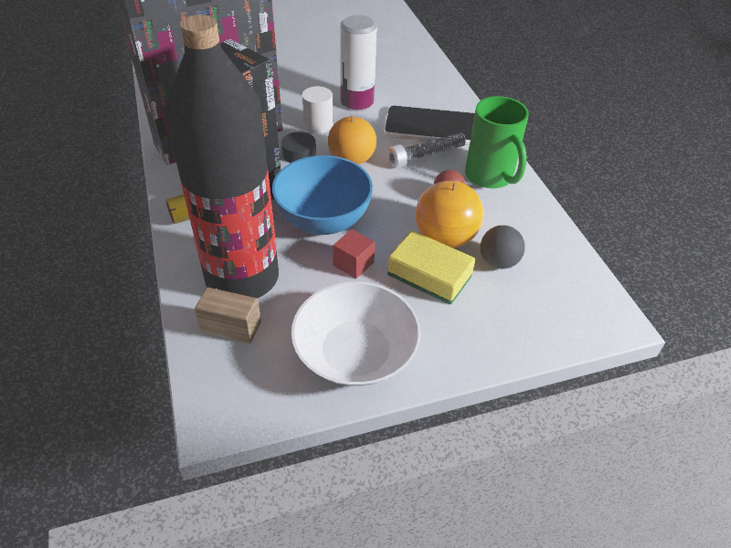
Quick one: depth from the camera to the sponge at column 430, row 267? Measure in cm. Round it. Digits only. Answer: 74
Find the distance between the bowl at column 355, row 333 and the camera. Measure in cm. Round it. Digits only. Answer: 71
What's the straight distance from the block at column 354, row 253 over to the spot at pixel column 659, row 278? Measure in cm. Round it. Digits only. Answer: 116
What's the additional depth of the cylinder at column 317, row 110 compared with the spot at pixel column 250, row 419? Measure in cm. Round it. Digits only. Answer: 30
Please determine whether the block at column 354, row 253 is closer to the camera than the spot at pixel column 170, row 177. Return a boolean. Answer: true
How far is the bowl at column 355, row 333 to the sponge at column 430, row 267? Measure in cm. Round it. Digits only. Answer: 12
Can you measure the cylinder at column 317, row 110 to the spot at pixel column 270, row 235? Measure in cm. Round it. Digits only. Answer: 31
